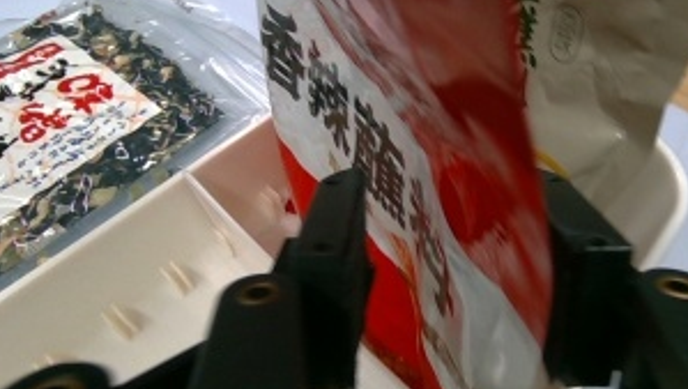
* **camera range to the bin @ (83, 321):** 19.1 cm.
* **the seaweed packet @ (24, 162) observed depth:** 25.0 cm.
* **depth of the point at (272, 24):** 15.5 cm.
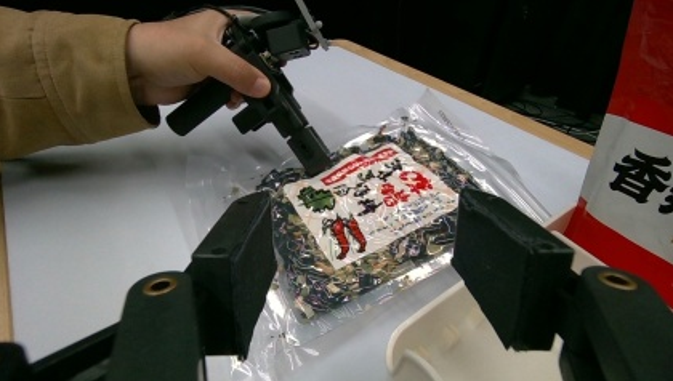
* **camera range to the bag @ (366, 207):** 29.1 cm.
* **the point at (359, 264) observed depth:** 24.9 cm.
* **depth of the point at (34, 199):** 31.4 cm.
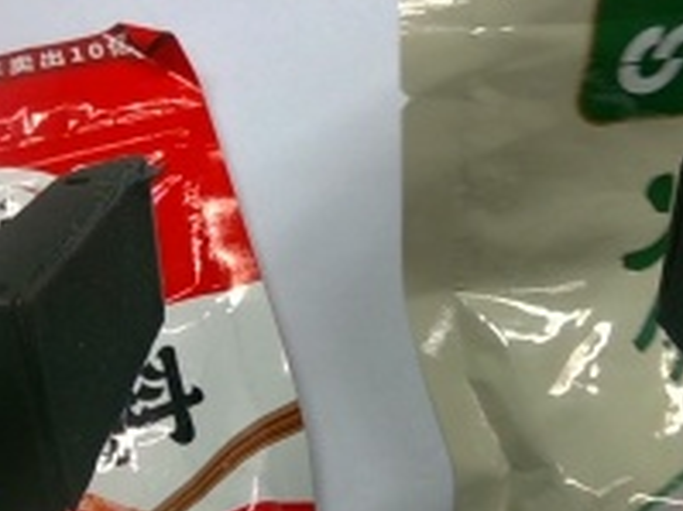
* **camera range to the point at (338, 300):** 19.3 cm.
* **the point at (173, 132) observed depth:** 22.0 cm.
* **depth of the point at (276, 324):** 18.9 cm.
